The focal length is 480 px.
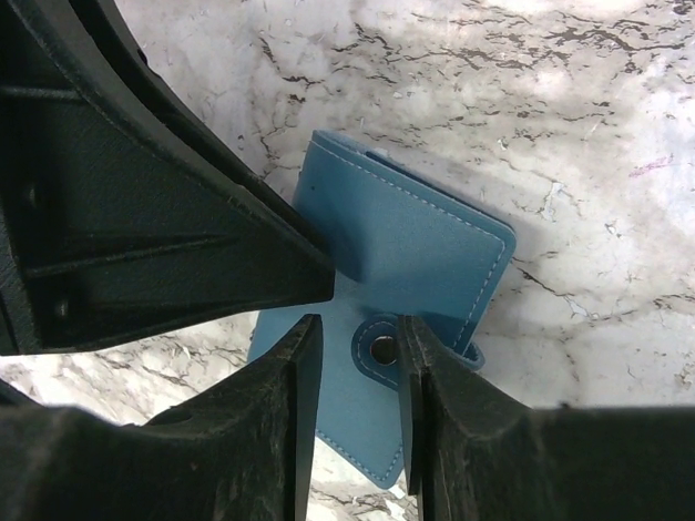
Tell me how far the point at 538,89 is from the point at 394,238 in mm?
60

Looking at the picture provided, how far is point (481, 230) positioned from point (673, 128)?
0.185 feet

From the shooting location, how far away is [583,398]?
149 mm

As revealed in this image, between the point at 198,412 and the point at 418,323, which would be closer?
the point at 198,412

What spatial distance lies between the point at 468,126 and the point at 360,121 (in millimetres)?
38

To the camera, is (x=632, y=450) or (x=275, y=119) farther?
(x=275, y=119)

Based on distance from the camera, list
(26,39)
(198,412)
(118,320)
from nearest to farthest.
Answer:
(198,412)
(26,39)
(118,320)

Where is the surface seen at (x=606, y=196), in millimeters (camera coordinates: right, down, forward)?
(74, -18, 132)

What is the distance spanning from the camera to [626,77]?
123 millimetres

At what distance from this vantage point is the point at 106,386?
0.944ft

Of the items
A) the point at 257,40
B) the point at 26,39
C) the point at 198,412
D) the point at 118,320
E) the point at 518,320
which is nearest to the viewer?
the point at 198,412

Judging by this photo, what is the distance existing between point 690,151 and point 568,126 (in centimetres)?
3.2

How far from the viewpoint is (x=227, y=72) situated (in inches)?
7.45

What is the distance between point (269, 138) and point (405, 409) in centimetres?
11.6

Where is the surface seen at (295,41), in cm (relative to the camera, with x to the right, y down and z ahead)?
(-1.8, -7.7, 17.1)

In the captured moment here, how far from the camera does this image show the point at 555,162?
13.7cm

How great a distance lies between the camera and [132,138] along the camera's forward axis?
0.362 ft

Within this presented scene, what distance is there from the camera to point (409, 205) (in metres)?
0.144

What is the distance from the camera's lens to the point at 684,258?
0.126 m

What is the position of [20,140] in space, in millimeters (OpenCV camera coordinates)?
(-70, -26, 108)

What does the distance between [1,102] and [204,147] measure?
5.0 centimetres

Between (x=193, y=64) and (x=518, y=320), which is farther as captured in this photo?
(x=193, y=64)

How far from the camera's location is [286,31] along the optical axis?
0.564 feet
